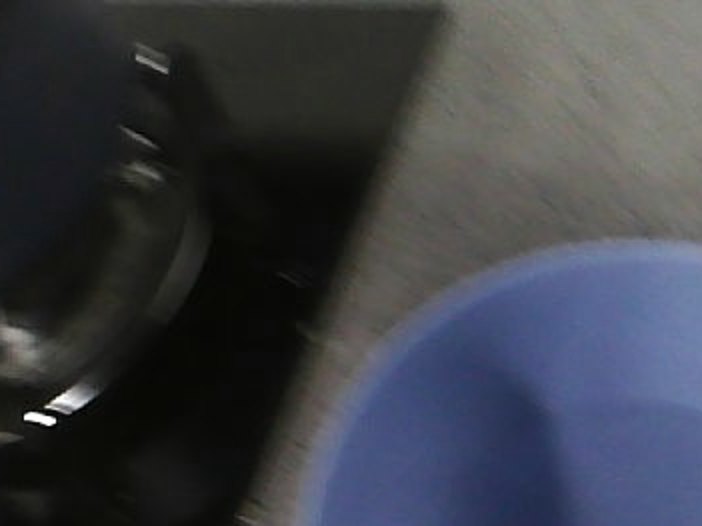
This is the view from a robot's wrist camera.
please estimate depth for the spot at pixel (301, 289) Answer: Approximately 14.6 inches.
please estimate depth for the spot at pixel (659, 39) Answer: Approximately 15.6 inches.
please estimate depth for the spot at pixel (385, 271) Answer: Approximately 14.5 inches.
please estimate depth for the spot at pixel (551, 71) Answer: Approximately 15.9 inches.
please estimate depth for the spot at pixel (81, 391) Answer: Approximately 14.2 inches.
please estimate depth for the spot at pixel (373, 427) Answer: Approximately 10.5 inches.
